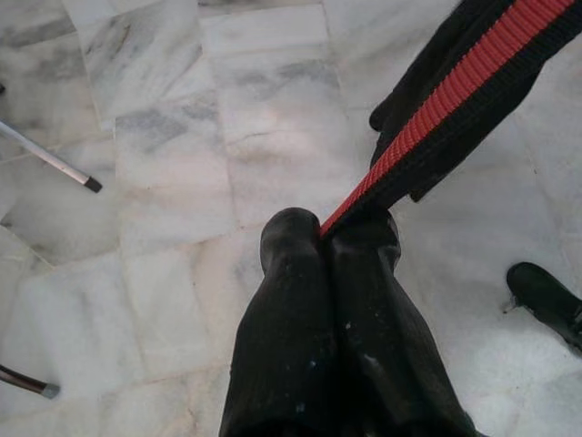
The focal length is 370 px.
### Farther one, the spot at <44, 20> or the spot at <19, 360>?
The spot at <44, 20>

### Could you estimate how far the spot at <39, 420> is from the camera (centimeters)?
71.9 centimeters

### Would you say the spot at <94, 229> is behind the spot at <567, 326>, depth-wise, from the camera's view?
Yes

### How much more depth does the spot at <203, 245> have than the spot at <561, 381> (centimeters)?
16.3 centimeters

